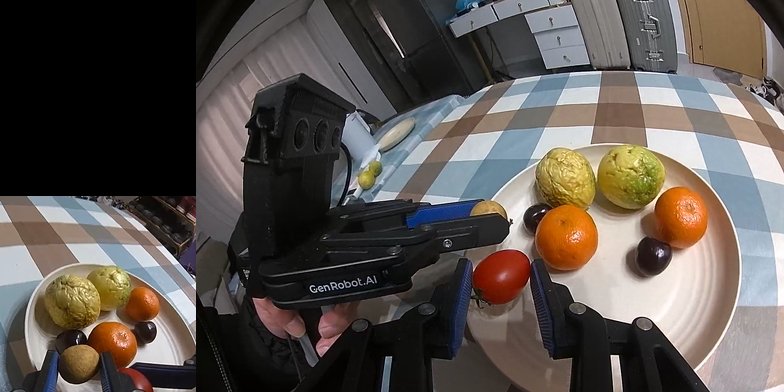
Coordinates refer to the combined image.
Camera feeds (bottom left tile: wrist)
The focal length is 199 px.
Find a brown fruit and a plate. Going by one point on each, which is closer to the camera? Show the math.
Brown fruit: pixel (79, 363), depth ≈ 11.2 cm
Plate: pixel (174, 348), depth ≈ 22.3 cm
Compare the depths: 11.2 < 22.3
Answer: brown fruit
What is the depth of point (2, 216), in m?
0.278
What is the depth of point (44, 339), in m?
0.166
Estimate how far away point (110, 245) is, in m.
0.345
